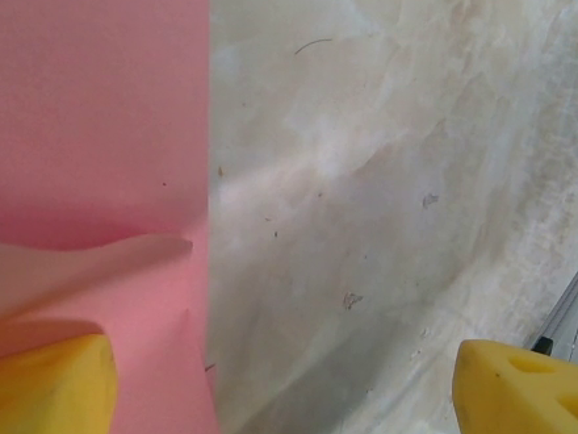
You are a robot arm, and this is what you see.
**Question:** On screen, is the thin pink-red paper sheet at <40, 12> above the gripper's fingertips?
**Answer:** Yes.

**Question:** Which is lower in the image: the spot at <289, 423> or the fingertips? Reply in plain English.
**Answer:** In the image, the spot at <289, 423> appears lower than the fingertips.

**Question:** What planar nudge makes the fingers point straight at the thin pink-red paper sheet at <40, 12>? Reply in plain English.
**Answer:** The gripper is lined up with the thin pink-red paper sheet at <40, 12> once it moves 1.4 in to the left and 2.4 in up.

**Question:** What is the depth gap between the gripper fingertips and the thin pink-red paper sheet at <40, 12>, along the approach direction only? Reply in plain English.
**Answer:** Moving straight along its axis, the tool tip reaches the level of the thin pink-red paper sheet at <40, 12> after 0.2 in.

